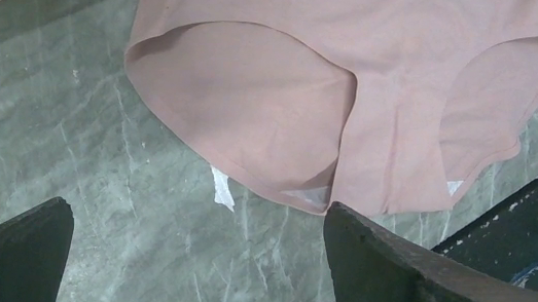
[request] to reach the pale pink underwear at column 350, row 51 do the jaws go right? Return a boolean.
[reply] True
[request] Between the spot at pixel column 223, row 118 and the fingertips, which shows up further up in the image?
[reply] The spot at pixel column 223, row 118
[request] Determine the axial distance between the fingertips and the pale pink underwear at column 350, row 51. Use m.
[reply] 0.147 meters
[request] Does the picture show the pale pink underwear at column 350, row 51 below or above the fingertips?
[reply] Above
